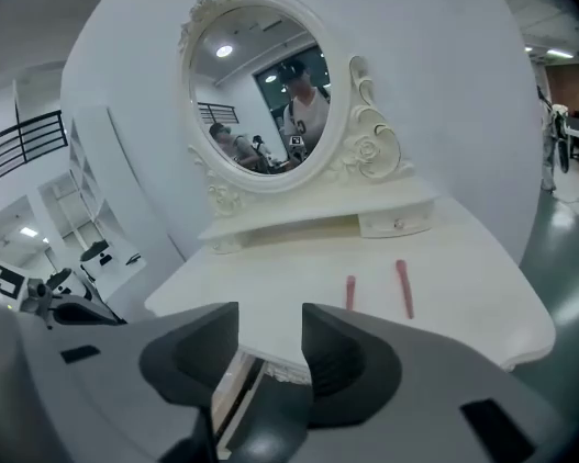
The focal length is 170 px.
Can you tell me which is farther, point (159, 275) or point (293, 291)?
point (159, 275)

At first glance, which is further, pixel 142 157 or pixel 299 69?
pixel 142 157

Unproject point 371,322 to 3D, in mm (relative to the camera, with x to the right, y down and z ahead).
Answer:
(43, 46, 76)

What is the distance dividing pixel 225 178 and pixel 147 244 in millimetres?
833

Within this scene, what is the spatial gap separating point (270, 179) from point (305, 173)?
0.115 metres

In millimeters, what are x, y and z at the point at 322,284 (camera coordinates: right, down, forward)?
(66, 106, 324)

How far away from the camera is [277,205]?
0.537m

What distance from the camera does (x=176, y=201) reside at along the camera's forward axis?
77.5 centimetres

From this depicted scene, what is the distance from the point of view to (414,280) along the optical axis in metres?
0.251

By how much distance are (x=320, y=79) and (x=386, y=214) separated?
37.9cm

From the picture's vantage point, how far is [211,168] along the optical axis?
535 mm

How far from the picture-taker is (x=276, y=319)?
0.284 meters

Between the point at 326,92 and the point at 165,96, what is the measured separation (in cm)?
65.6

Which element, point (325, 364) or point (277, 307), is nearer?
point (325, 364)

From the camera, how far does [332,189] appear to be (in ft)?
1.528

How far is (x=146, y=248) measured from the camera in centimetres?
86.0

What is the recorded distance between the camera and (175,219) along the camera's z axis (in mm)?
880

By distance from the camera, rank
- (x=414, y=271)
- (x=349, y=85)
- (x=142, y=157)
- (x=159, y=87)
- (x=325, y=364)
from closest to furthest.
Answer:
(x=325, y=364) → (x=414, y=271) → (x=349, y=85) → (x=159, y=87) → (x=142, y=157)

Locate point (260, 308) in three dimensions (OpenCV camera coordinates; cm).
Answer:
(-5.5, 15.7, 31.7)

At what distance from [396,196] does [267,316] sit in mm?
365

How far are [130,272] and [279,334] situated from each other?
1208 millimetres

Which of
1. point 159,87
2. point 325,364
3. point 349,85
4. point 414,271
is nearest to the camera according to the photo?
point 325,364

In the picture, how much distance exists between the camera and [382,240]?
0.367m
